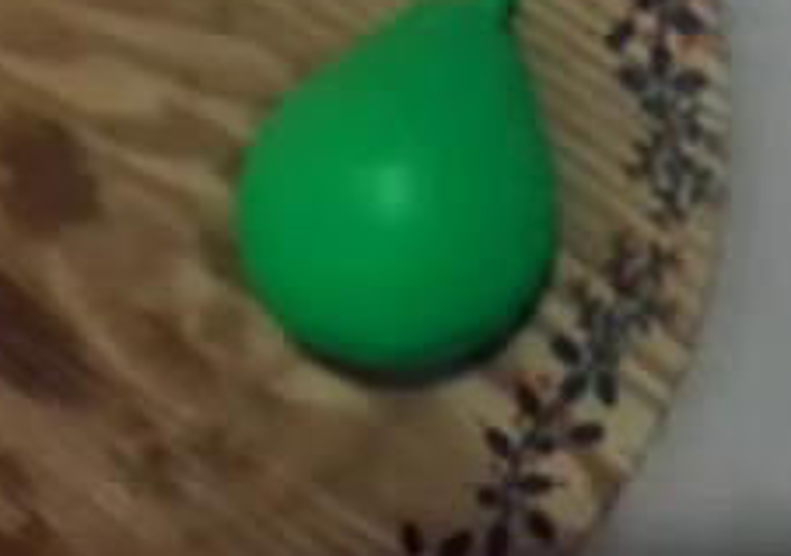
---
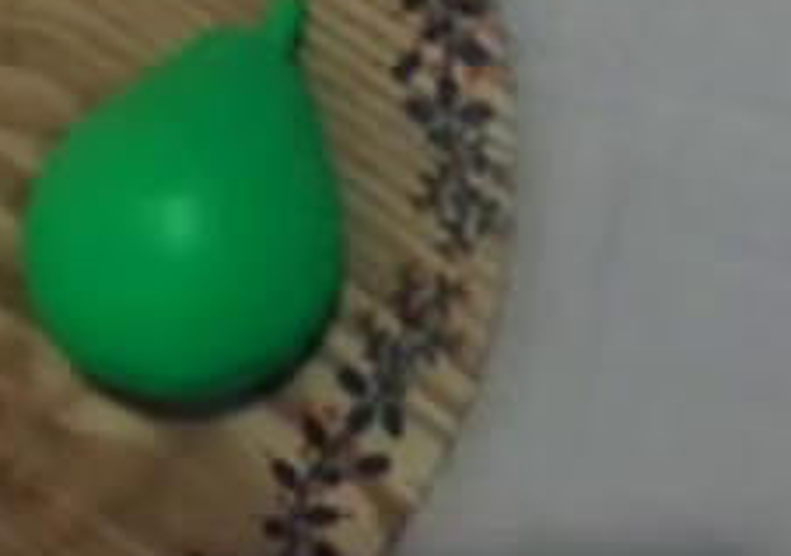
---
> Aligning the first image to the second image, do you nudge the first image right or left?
left
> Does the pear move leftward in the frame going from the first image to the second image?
yes
